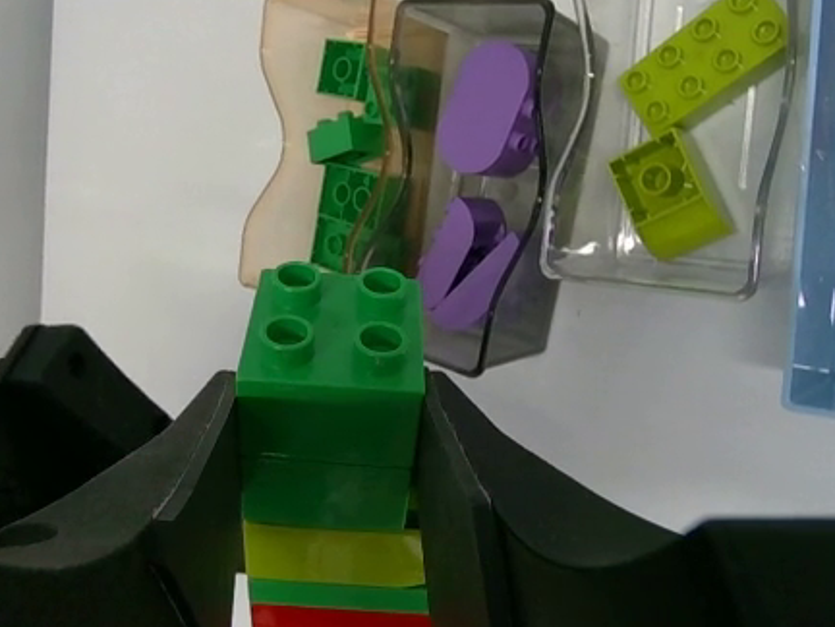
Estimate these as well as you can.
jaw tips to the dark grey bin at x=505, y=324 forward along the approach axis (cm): 13
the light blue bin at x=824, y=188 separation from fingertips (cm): 20
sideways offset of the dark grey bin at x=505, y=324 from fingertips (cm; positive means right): 8
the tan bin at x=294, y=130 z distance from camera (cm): 44
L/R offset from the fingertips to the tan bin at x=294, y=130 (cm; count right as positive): -2
